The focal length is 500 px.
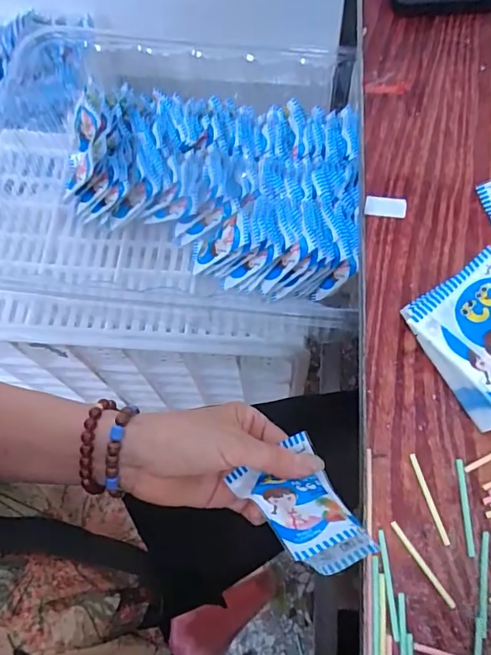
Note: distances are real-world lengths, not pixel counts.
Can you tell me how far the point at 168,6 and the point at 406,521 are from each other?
98.7 centimetres

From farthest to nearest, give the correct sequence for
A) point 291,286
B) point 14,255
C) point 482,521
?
point 14,255 → point 291,286 → point 482,521

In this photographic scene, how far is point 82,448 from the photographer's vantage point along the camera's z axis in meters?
0.308

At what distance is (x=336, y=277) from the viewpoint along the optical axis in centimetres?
57.1

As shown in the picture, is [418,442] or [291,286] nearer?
[418,442]

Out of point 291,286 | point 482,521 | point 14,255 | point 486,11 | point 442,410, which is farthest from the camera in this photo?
point 14,255

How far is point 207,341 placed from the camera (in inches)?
23.99

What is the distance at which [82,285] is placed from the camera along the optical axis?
638mm

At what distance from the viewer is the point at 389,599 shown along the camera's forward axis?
11.48 inches

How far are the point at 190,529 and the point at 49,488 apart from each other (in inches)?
6.51

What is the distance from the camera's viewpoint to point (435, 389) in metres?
0.345

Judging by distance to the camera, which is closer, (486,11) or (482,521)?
(482,521)

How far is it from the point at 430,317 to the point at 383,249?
7.6cm

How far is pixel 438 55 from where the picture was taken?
1.521ft

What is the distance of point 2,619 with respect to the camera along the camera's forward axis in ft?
0.945

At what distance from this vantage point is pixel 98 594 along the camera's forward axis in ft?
1.092

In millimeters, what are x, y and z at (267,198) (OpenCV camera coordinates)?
(27, -147, 599)

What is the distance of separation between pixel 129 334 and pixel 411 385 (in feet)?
1.239

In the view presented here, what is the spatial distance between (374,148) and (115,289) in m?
0.350

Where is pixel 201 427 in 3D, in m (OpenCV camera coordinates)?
(-0.028, 0.065, 0.315)

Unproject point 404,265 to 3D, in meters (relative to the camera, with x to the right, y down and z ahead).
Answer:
(0.124, -0.046, 0.386)

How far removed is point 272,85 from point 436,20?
0.701 feet

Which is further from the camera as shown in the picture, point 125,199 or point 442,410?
point 125,199
